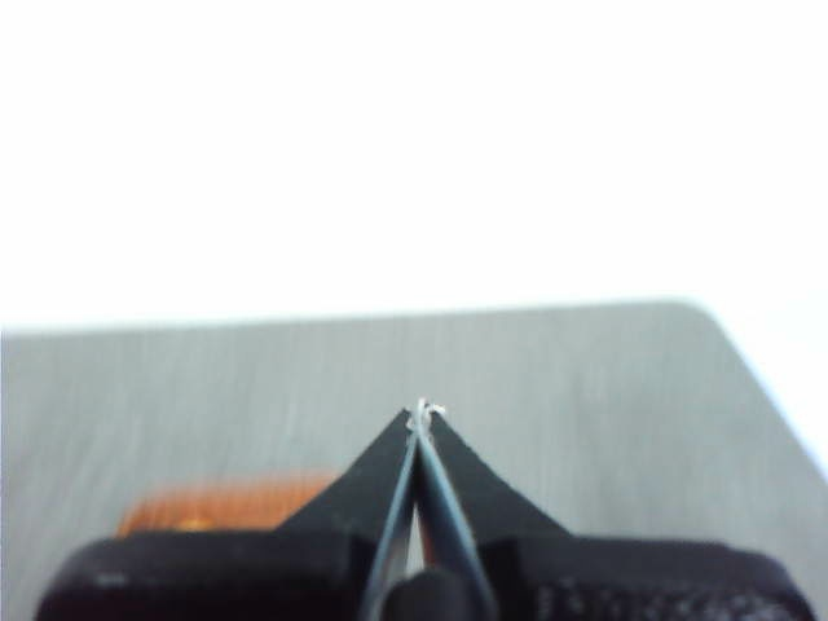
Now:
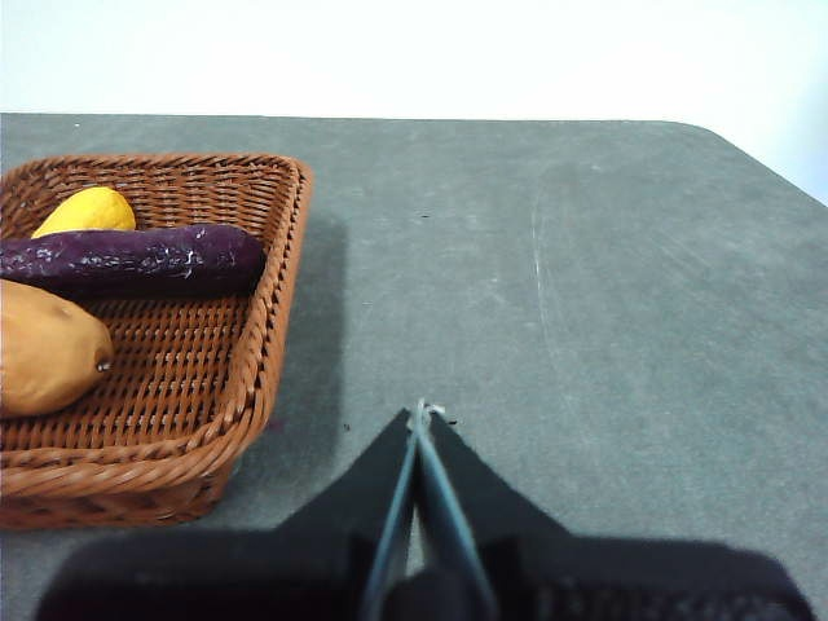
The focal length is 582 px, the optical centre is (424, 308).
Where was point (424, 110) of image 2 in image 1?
[449, 294]
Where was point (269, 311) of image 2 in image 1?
out of view
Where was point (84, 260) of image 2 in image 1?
out of view
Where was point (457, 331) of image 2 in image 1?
out of view
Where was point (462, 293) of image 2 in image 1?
hidden
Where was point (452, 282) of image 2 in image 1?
hidden
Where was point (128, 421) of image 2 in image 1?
out of view
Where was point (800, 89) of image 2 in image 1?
[803, 262]
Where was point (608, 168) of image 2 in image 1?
[616, 379]
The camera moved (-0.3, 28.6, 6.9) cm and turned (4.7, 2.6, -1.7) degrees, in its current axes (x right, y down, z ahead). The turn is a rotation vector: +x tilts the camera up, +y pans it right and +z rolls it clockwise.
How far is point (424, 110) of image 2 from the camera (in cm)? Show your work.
In image 1: (449, 294)
Lens distortion: small
Corrected for the turn = (449, 294) rotated by (-4.7, -2.6, 1.7) degrees = (422, 342)
Disparity in y = 342 - 110 = 232 px
Pixels from centre = 342 - 308 = 34 px
Depth = (focal length * move down - pixels from centre * move ahead) / disparity = (582 * 28.6 - 34 * 6.9) / 232 = (16645.2 - 234.6) / 232 = 16410.6 / 232 = 70.7 cm
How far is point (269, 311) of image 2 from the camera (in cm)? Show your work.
In image 1: out of view, so can't triangulate
Depth ~ 26.0 cm
